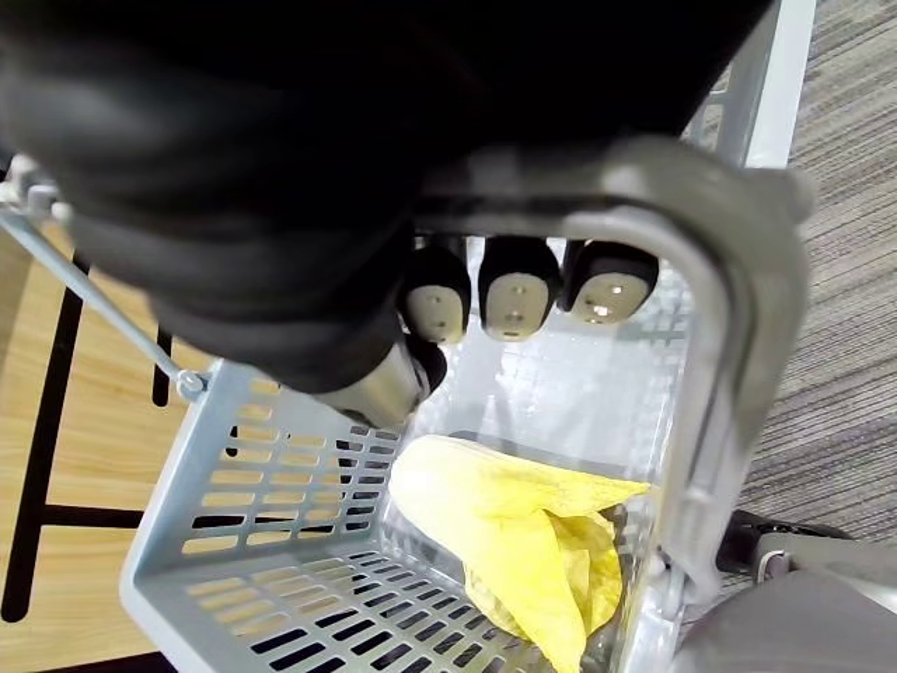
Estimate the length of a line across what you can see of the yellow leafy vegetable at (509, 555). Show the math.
Real size ≈ 14.8 cm
Opposite edges: (427, 535), (621, 583)
Size in the image = √((621 - 427)² + (583 - 535)²) = 200 px
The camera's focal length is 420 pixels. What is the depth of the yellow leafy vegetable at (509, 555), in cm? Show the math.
Depth = focal length · real size / size in the image = 420 · 14.8 / 200 = 31.1 cm
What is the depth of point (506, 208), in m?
0.07
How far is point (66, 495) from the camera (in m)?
0.38
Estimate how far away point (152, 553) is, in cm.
26.6
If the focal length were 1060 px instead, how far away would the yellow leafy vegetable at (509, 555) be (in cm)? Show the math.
Depth = focal length · real size / size in the image = 1060 · 14.8 / 200 = 78.4 cm
